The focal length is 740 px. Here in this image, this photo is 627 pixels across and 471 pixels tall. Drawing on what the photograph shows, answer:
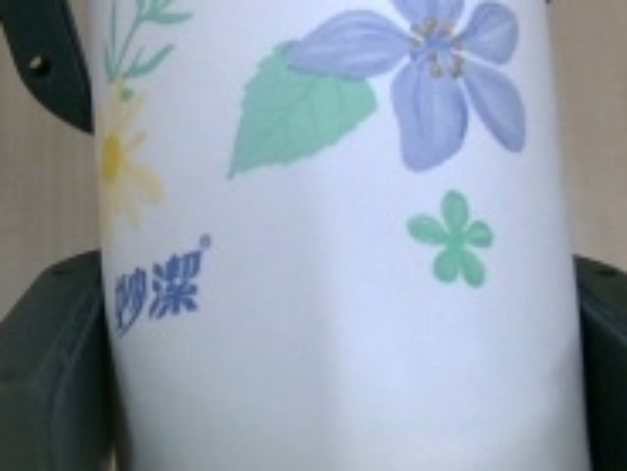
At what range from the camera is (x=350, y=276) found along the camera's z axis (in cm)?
6.4

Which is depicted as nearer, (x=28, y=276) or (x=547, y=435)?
(x=547, y=435)

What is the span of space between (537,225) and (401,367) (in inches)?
0.81

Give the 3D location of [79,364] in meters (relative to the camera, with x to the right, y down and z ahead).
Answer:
(-0.022, 0.012, 0.068)

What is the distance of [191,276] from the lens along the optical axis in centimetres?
6.6

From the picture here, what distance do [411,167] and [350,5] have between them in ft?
0.051

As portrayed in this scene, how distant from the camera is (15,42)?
0.311 ft

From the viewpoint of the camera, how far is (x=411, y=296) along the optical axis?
0.213 ft

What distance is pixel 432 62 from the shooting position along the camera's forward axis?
0.221 feet

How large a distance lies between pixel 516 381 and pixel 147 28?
48 mm

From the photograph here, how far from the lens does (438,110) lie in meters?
0.067

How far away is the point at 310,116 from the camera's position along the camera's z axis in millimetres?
65

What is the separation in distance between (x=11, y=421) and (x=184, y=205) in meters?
0.024

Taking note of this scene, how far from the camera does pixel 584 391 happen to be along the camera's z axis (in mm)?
78

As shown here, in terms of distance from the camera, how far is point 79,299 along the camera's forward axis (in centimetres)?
7.7

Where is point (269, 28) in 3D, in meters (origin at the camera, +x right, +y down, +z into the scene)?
(-0.004, -0.018, 0.066)

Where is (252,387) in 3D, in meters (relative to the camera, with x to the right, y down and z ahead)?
(-0.005, 0.013, 0.063)

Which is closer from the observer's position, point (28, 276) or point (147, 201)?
point (147, 201)

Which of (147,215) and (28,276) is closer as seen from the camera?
(147,215)
